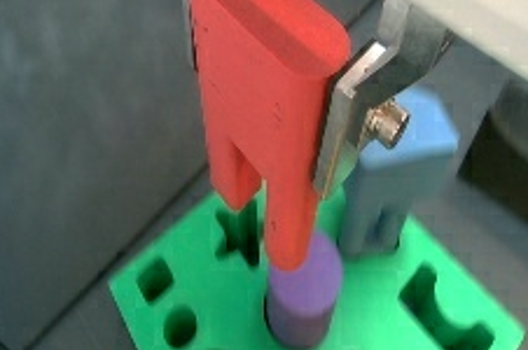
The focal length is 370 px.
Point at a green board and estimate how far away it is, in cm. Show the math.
Position in the image: (414, 348)
Opposite edges: (132, 334), (522, 334)
Size in the image = 522 - 132 = 390 px
Real size ≈ 29.1 cm
Depth = focal length · real size / size in the image = 370 · 29.1 / 390 = 27.6 cm
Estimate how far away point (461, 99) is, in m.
0.454
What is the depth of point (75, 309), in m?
0.348
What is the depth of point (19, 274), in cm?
32.2
